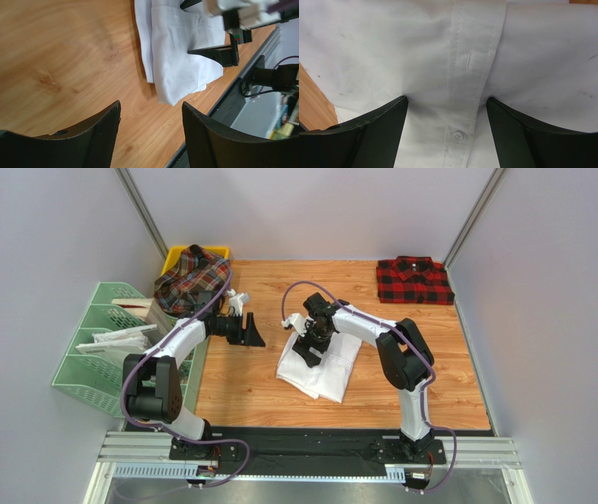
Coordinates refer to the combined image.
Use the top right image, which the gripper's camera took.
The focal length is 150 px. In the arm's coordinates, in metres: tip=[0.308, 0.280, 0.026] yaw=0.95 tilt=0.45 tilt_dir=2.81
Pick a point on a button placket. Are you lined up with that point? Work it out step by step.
Button placket: pixel (458, 135)
Spot straight below the gripper: (446, 100)
Gap right in the picture ≈ 0.014 m
Gap up in the picture ≈ -0.034 m
Picture right, in the arm's axes = (cos(yaw), sin(yaw)) = (cos(0.95), sin(0.95)) = (0.582, 0.813)
Picture up, in the arm's axes = (-sin(yaw), cos(yaw)) = (-0.813, 0.582)
Move = gap right · picture right + gap up · picture up = 0.014 · (0.582, 0.813) + (-0.034) · (-0.813, 0.582) = (0.036, -0.008) m
Target = tip + move = (0.308, 0.280) + (0.036, -0.008) = (0.344, 0.272) m
Distance to move = √(0.036² + (-0.008)²) = 0.037 m
Lined up (within 0.02 m)? 0.037 ≥ 0.02, so no
